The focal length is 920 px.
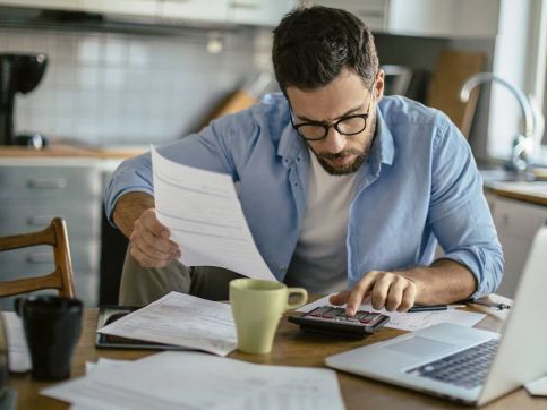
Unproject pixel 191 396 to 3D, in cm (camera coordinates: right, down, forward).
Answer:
(-10, 23, 112)

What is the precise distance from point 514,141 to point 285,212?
2111 millimetres

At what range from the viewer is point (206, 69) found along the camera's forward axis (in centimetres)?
453

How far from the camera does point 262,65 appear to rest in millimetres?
4636

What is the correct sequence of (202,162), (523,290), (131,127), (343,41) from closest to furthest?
(523,290), (343,41), (202,162), (131,127)

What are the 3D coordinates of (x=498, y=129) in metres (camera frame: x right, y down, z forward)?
(1.05, -0.35, 4.29)

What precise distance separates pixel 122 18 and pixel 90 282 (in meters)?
1.20

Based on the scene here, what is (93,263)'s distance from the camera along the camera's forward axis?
3.86 meters

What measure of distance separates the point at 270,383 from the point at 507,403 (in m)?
0.31

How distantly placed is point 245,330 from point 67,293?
60 cm

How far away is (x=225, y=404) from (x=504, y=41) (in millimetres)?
3457

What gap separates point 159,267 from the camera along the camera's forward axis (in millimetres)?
1754

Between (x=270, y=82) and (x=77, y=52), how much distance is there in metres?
0.97

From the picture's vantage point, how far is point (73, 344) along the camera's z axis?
121cm

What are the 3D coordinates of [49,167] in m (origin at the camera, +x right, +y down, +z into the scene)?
(-0.89, -0.15, 3.66)

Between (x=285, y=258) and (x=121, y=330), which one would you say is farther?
(x=285, y=258)

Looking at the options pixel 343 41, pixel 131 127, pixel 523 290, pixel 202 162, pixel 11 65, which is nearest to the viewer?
pixel 523 290

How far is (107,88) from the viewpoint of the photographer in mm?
4333

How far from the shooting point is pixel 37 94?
4.18m

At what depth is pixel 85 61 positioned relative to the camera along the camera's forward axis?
14.0ft

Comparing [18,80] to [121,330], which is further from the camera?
[18,80]

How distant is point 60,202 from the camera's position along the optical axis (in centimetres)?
371

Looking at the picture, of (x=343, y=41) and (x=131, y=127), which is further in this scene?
(x=131, y=127)
